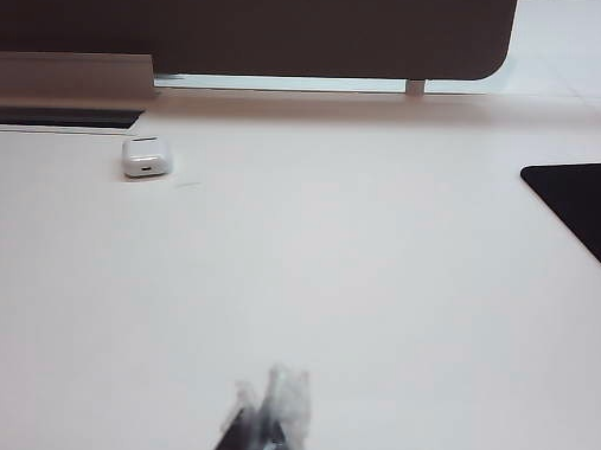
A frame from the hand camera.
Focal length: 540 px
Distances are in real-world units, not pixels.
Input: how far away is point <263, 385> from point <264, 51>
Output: About 0.472 m.
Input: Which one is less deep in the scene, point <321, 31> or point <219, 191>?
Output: Point <219, 191>.
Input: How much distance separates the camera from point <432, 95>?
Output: About 0.676 m.
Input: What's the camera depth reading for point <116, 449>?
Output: About 0.257 m.
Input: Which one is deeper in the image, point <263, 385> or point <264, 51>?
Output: Point <264, 51>.
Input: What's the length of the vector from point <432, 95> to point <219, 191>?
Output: About 0.343 m.
